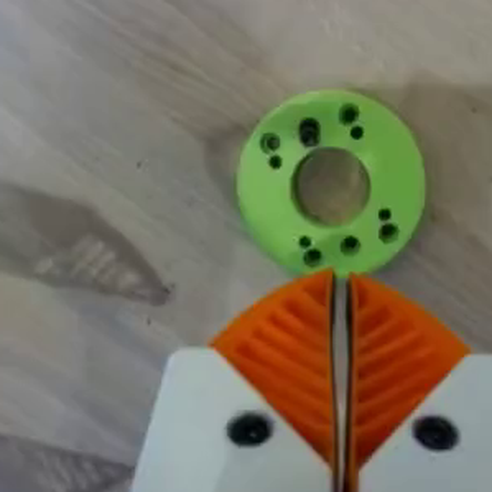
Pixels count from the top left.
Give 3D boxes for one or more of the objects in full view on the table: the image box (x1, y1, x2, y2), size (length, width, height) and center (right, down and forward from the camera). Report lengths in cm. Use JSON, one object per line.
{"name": "green plastic ring", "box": [237, 91, 425, 276], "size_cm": [8.6, 8.2, 2.0], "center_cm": [4.1, -3.0, 28.7]}

